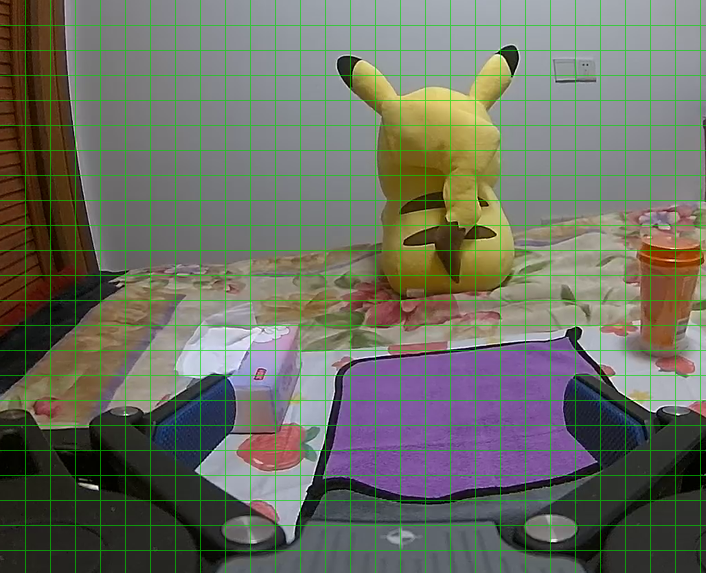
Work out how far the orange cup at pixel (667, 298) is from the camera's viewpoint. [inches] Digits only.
19.3
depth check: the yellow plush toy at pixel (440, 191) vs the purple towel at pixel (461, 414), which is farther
yellow plush toy
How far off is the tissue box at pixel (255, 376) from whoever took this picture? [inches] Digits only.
19.2
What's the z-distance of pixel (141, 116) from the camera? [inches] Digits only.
69.3
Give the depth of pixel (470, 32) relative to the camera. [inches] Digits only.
63.8
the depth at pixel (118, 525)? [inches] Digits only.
2.3
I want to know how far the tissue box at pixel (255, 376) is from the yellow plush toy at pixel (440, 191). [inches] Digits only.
18.7
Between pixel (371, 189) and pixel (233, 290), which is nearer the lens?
pixel (233, 290)
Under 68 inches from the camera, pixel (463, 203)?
Yes.
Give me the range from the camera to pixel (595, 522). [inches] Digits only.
2.3
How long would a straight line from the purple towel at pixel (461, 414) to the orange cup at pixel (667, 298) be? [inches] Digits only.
10.5
